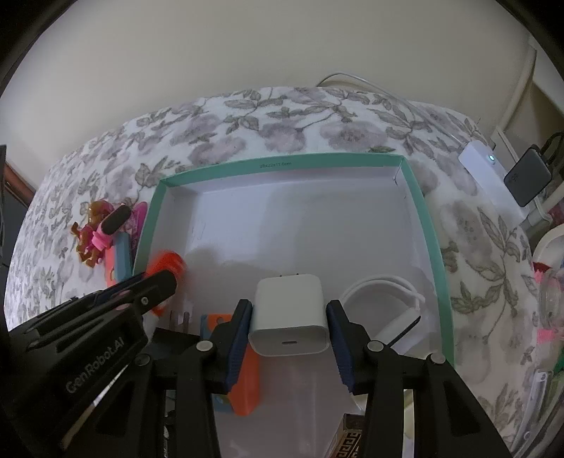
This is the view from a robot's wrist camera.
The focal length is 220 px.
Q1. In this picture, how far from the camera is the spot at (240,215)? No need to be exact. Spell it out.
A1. one hundred eighty-four millimetres

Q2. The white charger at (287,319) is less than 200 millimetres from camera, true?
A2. yes

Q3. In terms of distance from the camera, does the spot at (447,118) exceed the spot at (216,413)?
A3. yes

